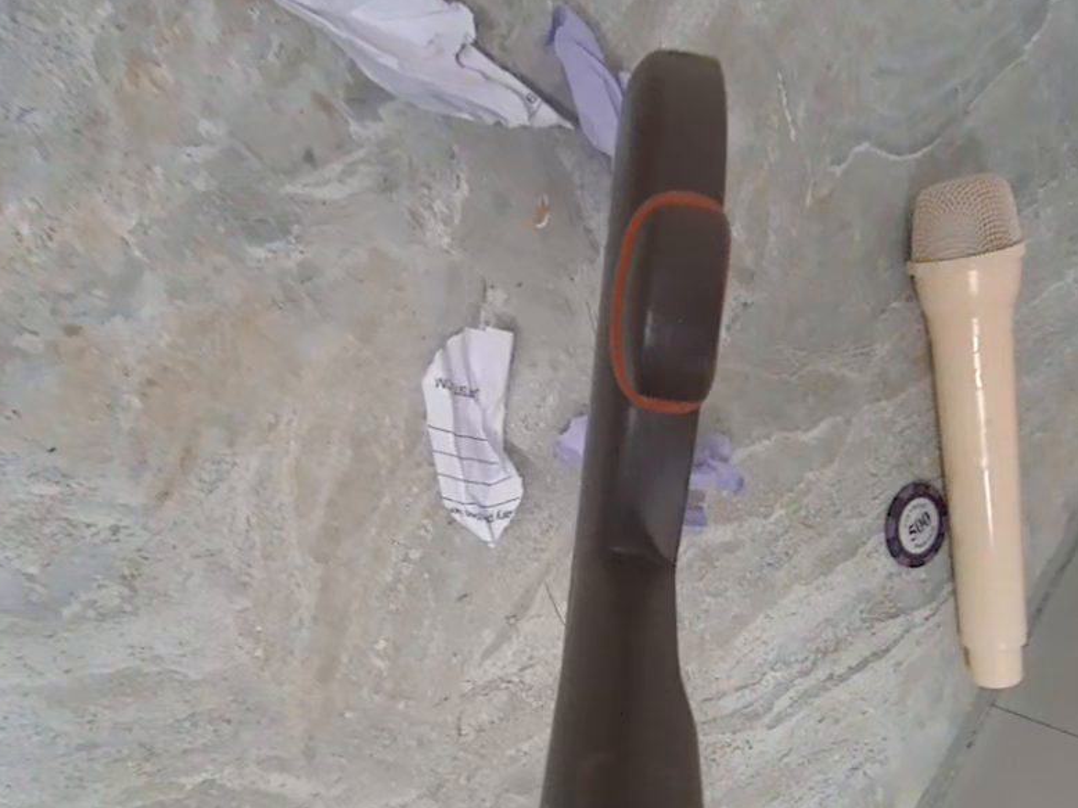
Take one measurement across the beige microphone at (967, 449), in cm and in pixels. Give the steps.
Physical size: about 22.6 cm
Edges: (965, 178), (969, 670)
Size in pixels = sqrt((969 - 965)^2 + (670 - 178)^2) = 492 px
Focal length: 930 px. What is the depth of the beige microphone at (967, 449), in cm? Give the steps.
Depth = focal length * physical size / size in pixels = 930 * 22.6 / 492 = 42.7 cm
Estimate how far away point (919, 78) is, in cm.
43.3
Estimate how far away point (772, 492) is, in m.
0.42
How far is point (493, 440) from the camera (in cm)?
35.3
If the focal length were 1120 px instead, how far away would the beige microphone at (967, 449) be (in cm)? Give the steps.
Depth = focal length * physical size / size in pixels = 1120 * 22.6 / 492 = 51.4 cm
